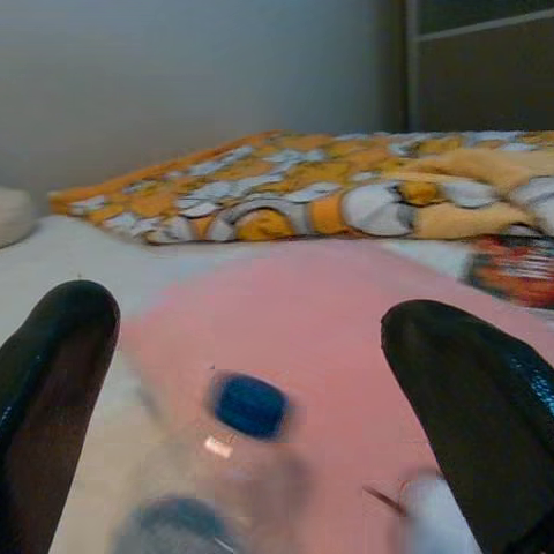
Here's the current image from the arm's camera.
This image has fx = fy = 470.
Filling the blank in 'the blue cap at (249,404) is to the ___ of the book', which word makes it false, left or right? right
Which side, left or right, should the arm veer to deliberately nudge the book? right
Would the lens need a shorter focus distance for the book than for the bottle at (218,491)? no
